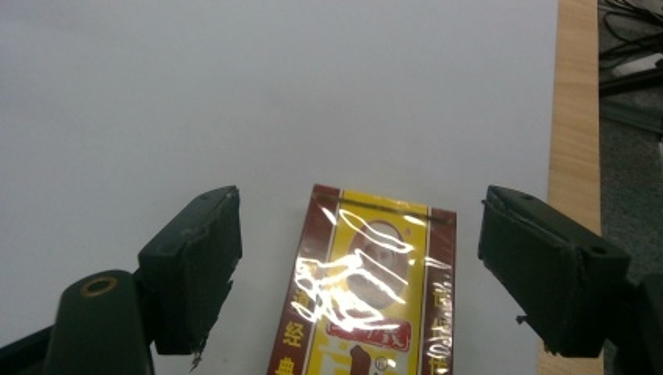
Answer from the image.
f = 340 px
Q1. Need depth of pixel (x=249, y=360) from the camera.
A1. Around 13.0 cm.

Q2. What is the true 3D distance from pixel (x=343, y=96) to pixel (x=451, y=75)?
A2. I'd say 6.9 cm.

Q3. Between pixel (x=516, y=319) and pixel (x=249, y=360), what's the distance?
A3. I'd say 10.9 cm.

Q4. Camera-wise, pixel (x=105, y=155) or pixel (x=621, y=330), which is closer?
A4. That would be pixel (x=621, y=330).

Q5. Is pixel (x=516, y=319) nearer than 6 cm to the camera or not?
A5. nope

